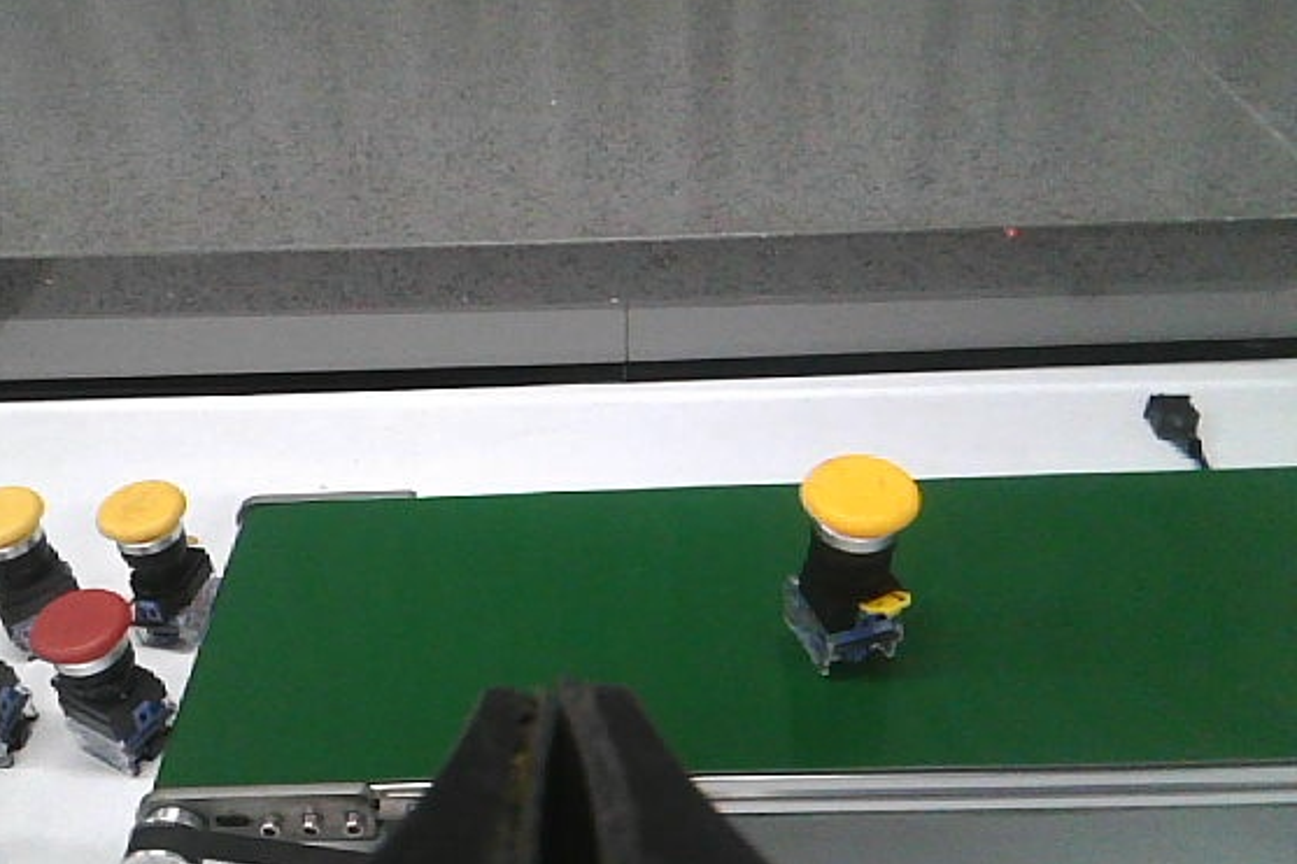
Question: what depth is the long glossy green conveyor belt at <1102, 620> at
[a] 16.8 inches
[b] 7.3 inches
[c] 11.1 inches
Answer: a

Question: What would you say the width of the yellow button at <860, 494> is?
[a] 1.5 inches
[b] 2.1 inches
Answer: a

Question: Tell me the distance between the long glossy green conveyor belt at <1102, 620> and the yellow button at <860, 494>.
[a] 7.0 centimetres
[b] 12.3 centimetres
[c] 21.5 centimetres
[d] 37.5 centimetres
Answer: b

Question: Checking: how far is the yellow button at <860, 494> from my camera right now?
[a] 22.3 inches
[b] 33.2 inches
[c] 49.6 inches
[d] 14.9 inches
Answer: d

